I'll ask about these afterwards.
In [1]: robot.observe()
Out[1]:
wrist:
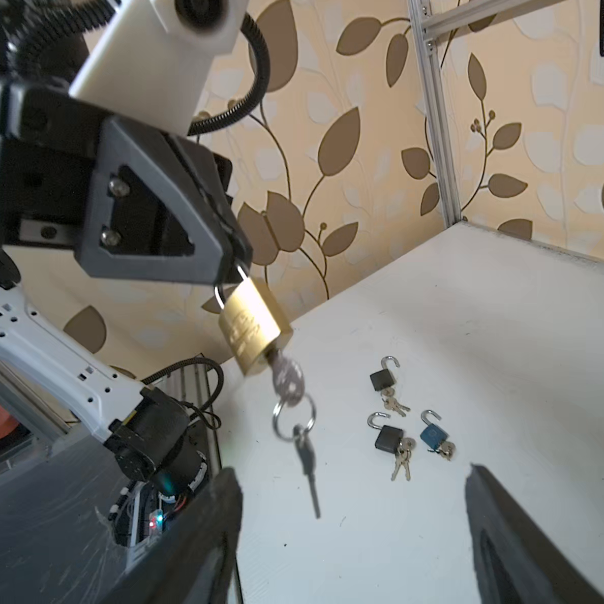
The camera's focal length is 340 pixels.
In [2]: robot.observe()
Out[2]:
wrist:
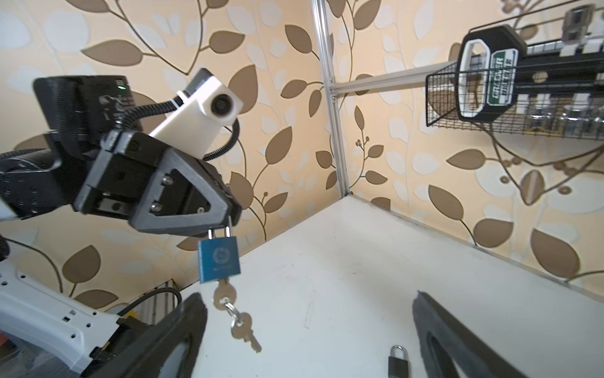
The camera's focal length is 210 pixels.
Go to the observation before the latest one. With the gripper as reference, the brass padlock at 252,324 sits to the left.
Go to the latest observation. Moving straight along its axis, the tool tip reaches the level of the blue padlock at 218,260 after 4 centimetres.
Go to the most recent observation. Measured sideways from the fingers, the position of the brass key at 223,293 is 5 centimetres left.
